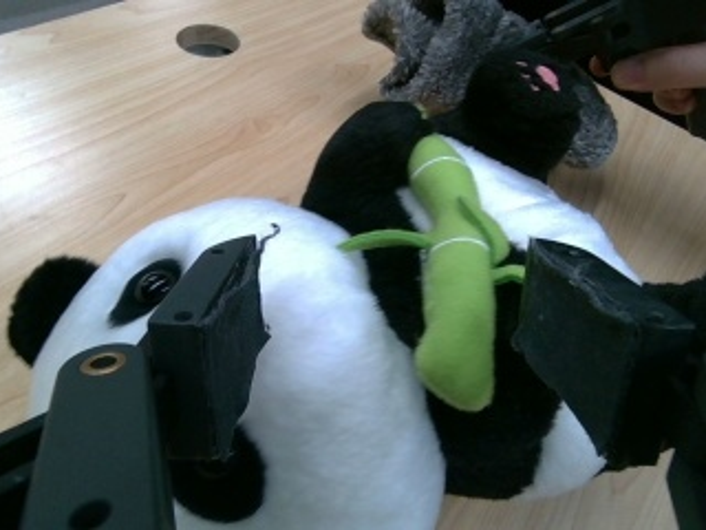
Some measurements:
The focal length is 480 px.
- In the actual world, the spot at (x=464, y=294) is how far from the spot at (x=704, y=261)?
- about 30.1 cm
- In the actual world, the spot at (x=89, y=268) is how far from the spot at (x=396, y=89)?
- about 21.9 cm
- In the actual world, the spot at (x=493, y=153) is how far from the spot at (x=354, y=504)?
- about 13.1 cm
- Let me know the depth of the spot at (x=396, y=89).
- about 30.8 cm
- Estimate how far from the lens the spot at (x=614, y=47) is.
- about 25.6 cm
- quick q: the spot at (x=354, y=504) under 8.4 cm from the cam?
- no
